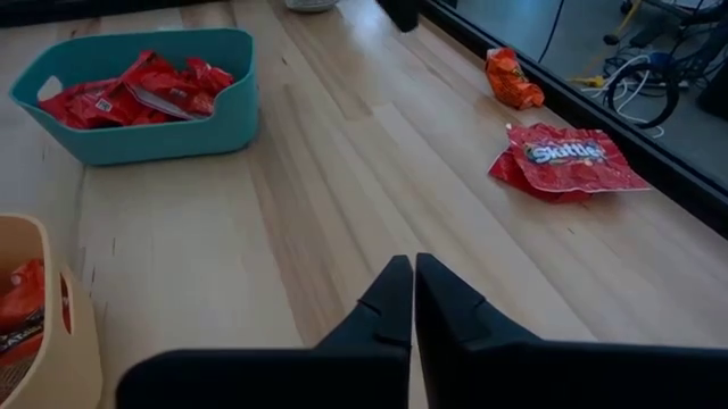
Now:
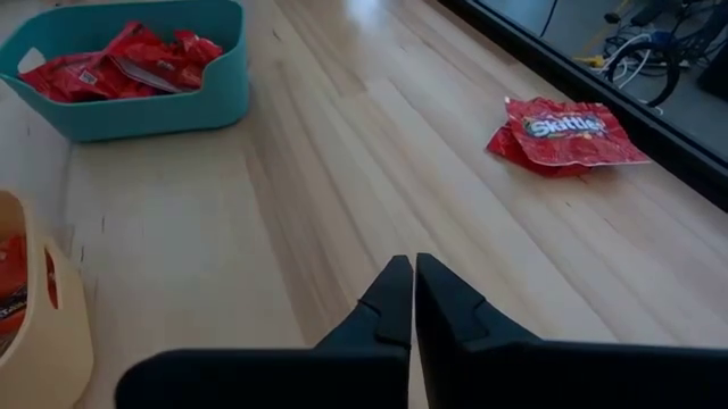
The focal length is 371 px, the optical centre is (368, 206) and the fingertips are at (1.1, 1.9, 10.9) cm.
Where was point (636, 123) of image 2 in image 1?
[635, 149]
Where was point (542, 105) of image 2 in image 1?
[542, 131]
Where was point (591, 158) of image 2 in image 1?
[592, 184]
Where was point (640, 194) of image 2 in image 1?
[642, 221]
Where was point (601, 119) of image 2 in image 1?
[601, 146]
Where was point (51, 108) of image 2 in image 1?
[68, 135]
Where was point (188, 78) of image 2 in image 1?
[199, 105]
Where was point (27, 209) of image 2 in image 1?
[46, 239]
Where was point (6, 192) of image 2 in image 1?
[26, 221]
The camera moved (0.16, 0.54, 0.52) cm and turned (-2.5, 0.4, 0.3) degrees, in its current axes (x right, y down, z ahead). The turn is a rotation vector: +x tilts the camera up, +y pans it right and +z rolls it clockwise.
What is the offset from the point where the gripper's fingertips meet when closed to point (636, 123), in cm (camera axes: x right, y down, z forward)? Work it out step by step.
In image 1: (635, 149)
Lens distortion: small
Corrected for the turn = (635, 149) rotated by (2.5, -0.4, -0.3) degrees = (633, 131)
Parallax in y = 131 − 123 = 8 px, too small to triangulate
Estimated depth ≈ 27.4 cm
Right of the camera ≈ 20.1 cm
Down from the camera ≈ -6.2 cm
From the fingertips = (right, down, depth) − fingertips = (20.1, -6.2, 27.4) − (1.1, 1.9, 10.9) = (19.0, -8.1, 16.5) cm
Would closing now pinch that exact spot? no
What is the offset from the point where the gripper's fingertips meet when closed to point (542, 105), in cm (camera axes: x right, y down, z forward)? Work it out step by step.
In image 1: (542, 131)
Lens distortion: small
Corrected for the turn = (542, 131) rotated by (2.5, -0.4, -0.3) degrees = (540, 113)
Parallax in y = 113 − 105 = 8 px, too small to triangulate
Estimated depth ≈ 28.9 cm
Right of the camera = (x − centre x) × depth ÷ focal length = (542 − 368) × 28.9 ÷ 371 = 13.6 cm
Down from the camera = (y − centre y) × depth ÷ focal length = (105 − 206) × 28.9 ÷ 371 = -7.9 cm
From the fingertips = (right, down, depth) − fingertips = (13.6, -7.9, 28.9) − (1.1, 1.9, 10.9) = (12.5, -9.8, 18.0) cm
Would closing now pinch that exact spot? no
